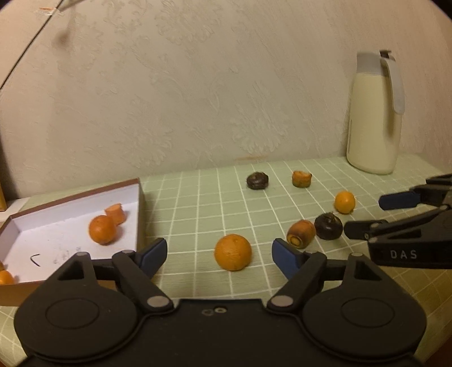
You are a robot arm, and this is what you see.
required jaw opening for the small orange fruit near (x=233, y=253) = 3.9 centimeters
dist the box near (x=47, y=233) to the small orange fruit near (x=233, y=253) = 34.9 centimeters
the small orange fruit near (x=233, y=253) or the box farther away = the box
